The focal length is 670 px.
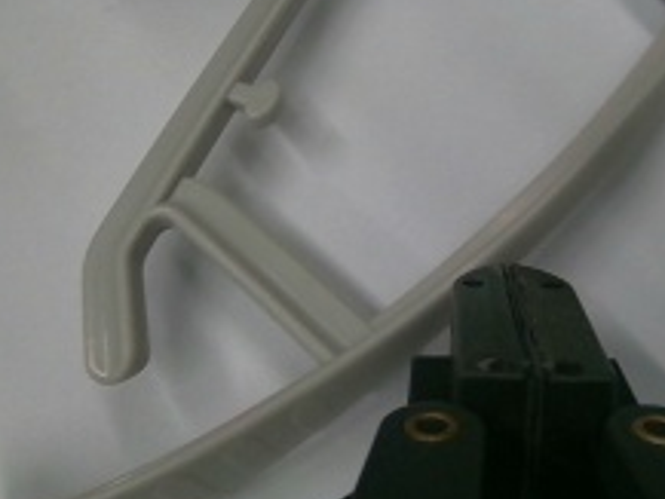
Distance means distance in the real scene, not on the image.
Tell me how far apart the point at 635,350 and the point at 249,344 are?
0.235 ft

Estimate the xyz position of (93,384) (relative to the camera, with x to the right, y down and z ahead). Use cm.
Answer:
(-4.5, 2.6, 13.5)

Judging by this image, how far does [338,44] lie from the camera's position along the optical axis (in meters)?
0.159

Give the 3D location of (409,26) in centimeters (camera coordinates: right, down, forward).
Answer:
(1.8, -5.2, 15.7)

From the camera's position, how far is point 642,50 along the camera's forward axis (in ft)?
0.452

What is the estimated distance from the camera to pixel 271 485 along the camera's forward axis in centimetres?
10.1

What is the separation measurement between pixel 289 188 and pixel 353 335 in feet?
0.170

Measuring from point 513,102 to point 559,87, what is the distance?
0.011m

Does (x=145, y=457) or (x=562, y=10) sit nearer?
(x=145, y=457)

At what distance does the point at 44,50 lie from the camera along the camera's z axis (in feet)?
0.599

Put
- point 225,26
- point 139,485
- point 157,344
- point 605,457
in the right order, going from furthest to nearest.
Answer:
1. point 225,26
2. point 157,344
3. point 139,485
4. point 605,457

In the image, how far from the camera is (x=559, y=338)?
7.7 centimetres

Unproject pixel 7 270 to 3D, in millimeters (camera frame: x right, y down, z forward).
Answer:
(-68, 5, 153)

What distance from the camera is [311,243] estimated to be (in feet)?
0.448

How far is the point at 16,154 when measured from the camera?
16.8cm

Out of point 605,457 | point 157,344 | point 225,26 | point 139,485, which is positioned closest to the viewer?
point 605,457

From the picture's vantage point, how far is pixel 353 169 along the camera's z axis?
14.2 cm

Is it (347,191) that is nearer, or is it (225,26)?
(347,191)

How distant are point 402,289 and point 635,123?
61 mm

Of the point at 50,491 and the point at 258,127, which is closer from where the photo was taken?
the point at 50,491

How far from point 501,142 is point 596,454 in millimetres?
82

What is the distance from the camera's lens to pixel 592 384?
68 millimetres
